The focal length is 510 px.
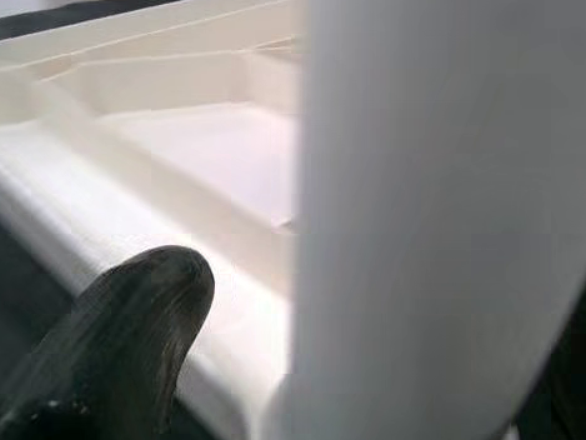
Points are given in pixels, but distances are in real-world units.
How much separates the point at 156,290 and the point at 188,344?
1.2 cm

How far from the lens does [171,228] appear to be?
0.169m

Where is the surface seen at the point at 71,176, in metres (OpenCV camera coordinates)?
(-0.085, -0.017, 0.197)

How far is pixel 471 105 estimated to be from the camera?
0.055 m

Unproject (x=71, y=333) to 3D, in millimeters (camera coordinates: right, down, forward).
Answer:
(-28, 14, 66)

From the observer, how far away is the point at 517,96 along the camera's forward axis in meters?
0.053

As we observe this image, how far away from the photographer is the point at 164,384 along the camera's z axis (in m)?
0.073

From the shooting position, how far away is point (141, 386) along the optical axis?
67 millimetres

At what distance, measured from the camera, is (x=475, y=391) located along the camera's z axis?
0.200ft

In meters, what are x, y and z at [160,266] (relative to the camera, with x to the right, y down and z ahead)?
(-0.021, 0.007, 0.082)

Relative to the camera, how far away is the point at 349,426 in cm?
6.5

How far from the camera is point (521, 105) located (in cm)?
5.3

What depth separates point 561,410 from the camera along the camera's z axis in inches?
2.77
